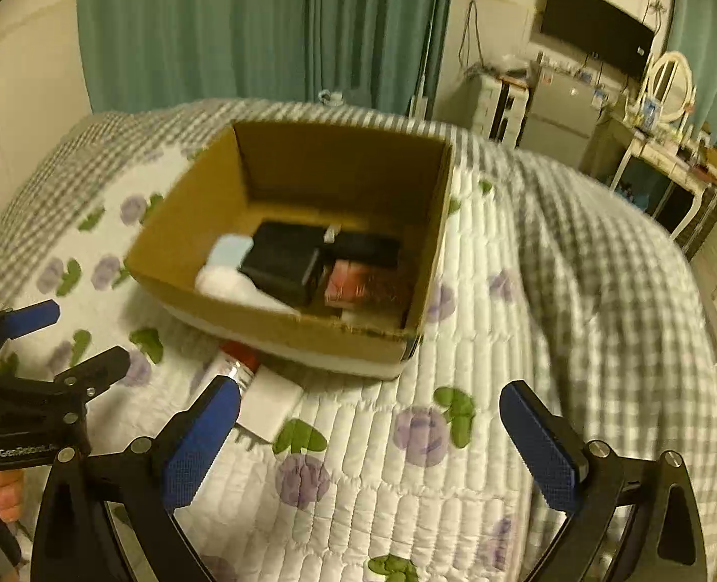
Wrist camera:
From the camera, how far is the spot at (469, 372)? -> Depth: 22.9 cm.
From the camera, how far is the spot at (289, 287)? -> Depth: 25.0 cm.
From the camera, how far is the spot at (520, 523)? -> Depth: 14.7 cm.
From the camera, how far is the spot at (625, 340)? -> Depth: 18.4 cm.
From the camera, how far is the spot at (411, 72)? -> Depth: 166.9 cm.
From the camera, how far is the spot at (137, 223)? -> Depth: 31.9 cm.
